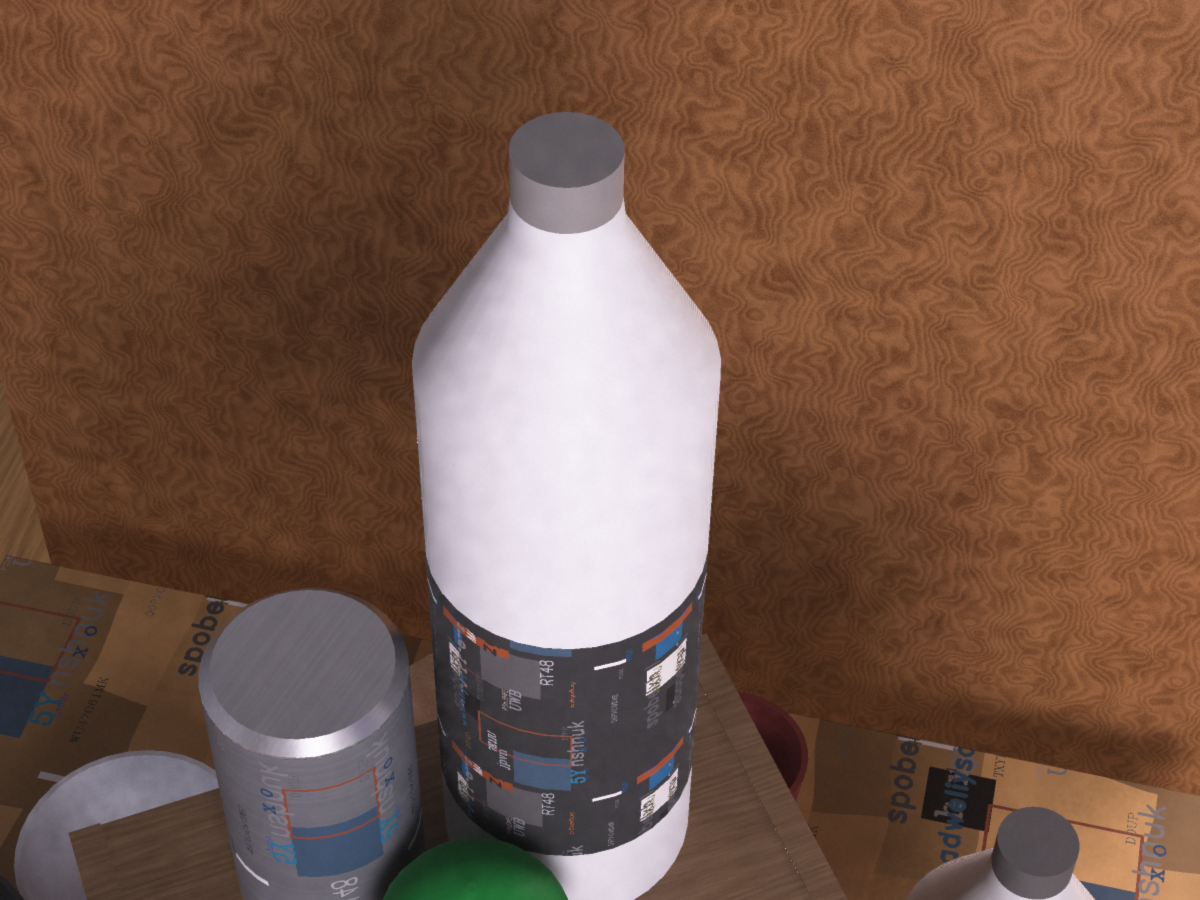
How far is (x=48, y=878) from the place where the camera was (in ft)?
3.768

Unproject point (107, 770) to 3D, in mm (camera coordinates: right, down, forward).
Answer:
(-256, 167, 1174)

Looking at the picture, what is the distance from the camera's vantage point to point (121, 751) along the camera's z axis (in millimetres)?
1221

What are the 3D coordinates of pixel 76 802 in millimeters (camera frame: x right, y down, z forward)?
(-272, 183, 1170)

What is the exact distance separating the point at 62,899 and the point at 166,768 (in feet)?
0.275

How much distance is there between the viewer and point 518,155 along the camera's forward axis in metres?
0.581

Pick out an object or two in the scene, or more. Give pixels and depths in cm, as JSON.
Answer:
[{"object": "bottle", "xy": [568, 522], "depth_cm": 62.6}]

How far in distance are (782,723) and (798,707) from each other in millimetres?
223

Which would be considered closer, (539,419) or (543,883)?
(539,419)

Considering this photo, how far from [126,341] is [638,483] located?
26.54 inches

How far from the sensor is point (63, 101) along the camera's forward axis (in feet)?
3.651

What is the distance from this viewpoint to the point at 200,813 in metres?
0.812

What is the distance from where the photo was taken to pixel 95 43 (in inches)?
42.50

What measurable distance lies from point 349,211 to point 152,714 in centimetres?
31.2

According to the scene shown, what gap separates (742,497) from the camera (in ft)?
3.967

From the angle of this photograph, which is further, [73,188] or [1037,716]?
[1037,716]

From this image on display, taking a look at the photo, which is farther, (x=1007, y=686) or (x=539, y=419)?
(x=1007, y=686)

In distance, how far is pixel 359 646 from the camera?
711 millimetres
